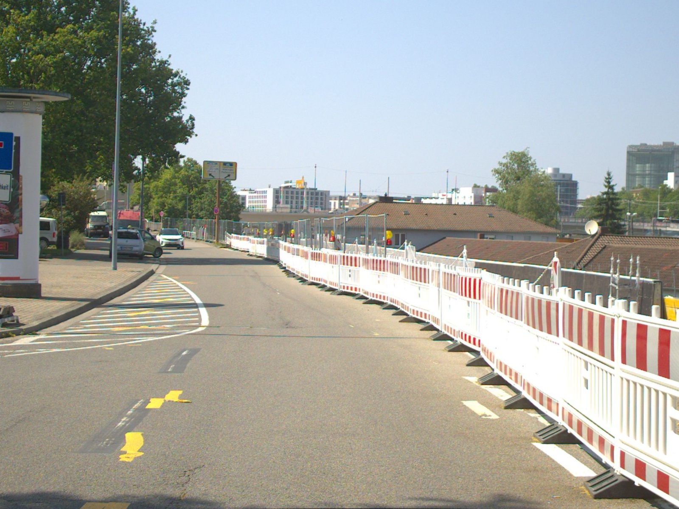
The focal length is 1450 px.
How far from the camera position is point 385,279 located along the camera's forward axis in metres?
31.8

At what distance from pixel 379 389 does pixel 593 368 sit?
4.88 meters

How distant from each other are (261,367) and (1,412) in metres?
4.74

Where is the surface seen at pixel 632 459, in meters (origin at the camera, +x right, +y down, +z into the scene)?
(1.64, 1.14, 8.14)

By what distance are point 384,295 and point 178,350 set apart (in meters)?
13.0

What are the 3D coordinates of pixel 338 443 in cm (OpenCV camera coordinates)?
(-1, 135, 1048)

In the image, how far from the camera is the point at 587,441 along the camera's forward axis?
10.1 metres

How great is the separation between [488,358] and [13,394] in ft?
22.1

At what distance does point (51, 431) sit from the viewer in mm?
11126

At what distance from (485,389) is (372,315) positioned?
13228 millimetres

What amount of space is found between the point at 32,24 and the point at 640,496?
62256mm

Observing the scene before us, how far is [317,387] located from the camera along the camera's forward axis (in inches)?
565

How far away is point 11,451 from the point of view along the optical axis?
10055 millimetres

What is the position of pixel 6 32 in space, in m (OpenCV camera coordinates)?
(-15.18, -10.04, 66.46)

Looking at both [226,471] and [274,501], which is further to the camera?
[226,471]

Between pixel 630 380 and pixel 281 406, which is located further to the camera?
pixel 281 406

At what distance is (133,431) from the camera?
11146mm

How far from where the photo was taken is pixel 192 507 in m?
7.98

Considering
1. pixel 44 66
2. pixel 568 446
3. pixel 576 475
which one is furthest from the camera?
pixel 44 66

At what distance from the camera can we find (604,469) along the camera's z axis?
933 cm

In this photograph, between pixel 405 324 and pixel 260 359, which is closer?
pixel 260 359

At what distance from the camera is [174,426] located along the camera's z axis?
1137cm

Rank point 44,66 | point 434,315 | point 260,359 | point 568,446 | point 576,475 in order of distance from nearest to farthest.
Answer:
point 576,475 → point 568,446 → point 260,359 → point 434,315 → point 44,66
